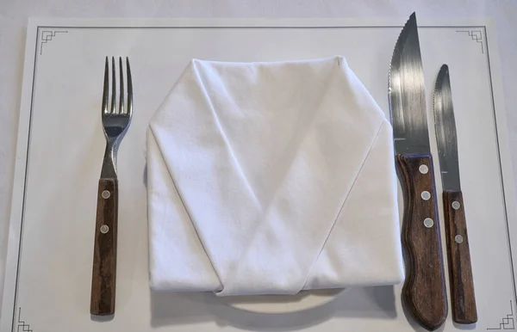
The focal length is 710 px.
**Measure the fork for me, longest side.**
20.2 centimeters

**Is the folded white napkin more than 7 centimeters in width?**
Yes

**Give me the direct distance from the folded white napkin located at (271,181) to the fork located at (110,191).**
13.2 centimeters

